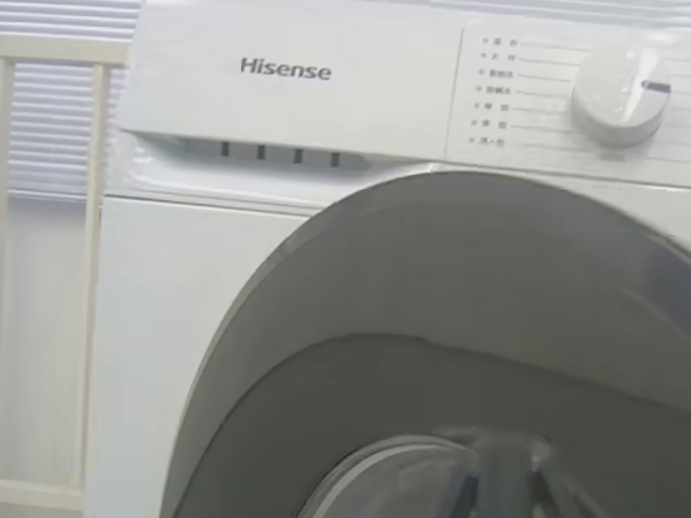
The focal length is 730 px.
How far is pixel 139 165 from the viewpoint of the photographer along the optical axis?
487 mm

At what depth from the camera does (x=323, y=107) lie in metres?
0.464

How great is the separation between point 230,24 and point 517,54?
0.172 metres

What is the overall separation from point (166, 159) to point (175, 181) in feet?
0.049

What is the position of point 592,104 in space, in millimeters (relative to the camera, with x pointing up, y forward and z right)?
(89, 411, 139)

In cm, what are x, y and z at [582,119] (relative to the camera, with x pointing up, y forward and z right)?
(8.1, 41.6, 13.5)

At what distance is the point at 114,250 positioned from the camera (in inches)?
18.90

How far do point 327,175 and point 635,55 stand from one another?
0.632 feet

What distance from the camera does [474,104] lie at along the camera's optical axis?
0.442 metres

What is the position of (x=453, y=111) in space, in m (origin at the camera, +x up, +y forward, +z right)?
(0.086, 0.444, 0.065)

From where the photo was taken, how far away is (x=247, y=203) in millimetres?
468

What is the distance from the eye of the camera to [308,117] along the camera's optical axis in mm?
466

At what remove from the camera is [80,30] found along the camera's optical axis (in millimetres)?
1517

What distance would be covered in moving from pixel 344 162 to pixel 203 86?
9.5cm

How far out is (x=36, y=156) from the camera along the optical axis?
1.470 m

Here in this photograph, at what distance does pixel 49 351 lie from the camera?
1.458m
